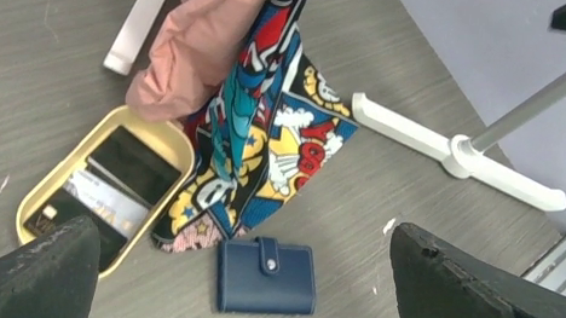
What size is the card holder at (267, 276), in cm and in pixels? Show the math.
Physical size ~ 10.6 cm
Edge pixels: (218, 273), (314, 277)
Size in the image = sqrt((314 - 218)**2 + (277 - 273)**2) = 96 px
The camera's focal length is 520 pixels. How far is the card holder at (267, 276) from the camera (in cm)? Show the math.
Depth = focal length * physical size / size in the image = 520 * 10.6 / 96 = 57.4 cm
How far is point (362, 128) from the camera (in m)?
0.715
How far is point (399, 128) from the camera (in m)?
0.712
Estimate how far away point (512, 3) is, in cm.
74.6
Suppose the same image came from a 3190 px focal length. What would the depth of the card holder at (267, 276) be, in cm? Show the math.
Depth = focal length * physical size / size in the image = 3190 * 10.6 / 96 = 352.2 cm
